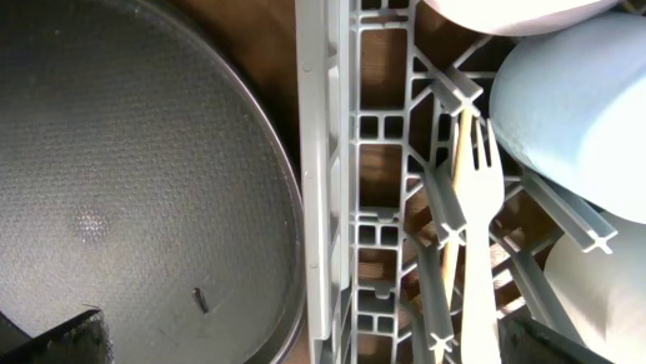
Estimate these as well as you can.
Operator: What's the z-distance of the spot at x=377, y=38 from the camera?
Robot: 0.223 m
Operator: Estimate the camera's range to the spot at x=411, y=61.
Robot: 0.214 m
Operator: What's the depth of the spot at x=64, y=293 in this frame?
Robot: 0.334 m
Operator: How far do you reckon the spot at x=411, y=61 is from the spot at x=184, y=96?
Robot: 0.142 m
